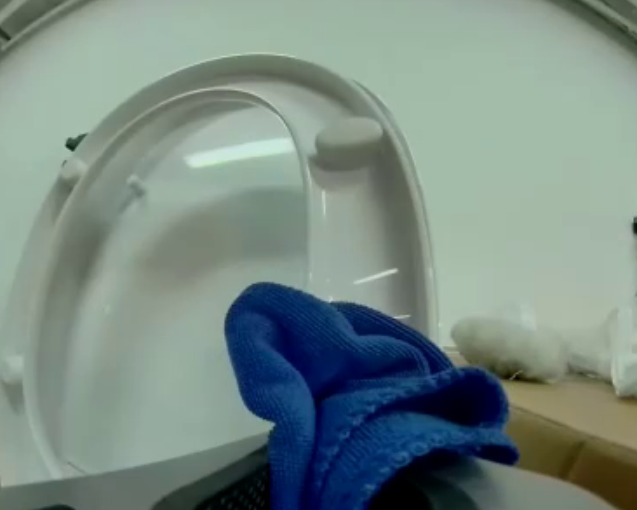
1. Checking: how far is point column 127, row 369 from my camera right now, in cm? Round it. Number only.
20
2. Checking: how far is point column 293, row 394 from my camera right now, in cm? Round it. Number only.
8
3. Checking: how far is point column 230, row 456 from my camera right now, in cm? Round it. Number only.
7
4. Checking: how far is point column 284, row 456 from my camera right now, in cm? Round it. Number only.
7
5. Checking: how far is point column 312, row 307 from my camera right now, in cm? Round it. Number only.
9
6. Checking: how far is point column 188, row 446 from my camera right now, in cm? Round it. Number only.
17
